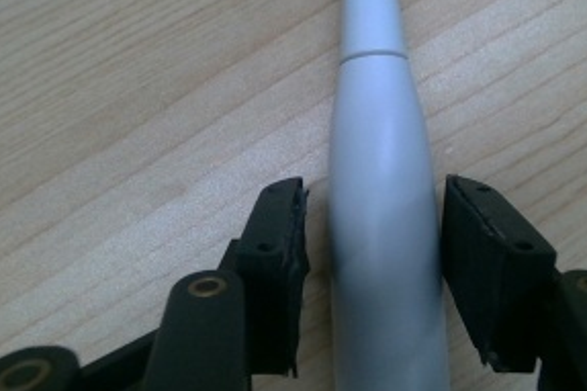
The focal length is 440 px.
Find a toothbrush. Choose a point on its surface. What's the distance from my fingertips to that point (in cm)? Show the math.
Where the fingertips would meet: pixel (367, 213), depth ~ 11.2 cm
Toothbrush: pixel (389, 314), depth ~ 9.1 cm
Ahead = object depth - fingertip depth = 9.1 - 11.2 = -2.1 cm
Right of the fingertips ~ 0.3 cm
Down from the fingertips ~ 1.9 cm
Total distance = sqrt(ahead**2 + right**2 + down**2) = sqrt((-2.1)**2 + 0.3**2 + 1.9**2) = 2.8 cm
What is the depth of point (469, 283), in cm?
8.0
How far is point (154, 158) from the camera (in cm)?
11.5
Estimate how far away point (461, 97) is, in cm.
11.4
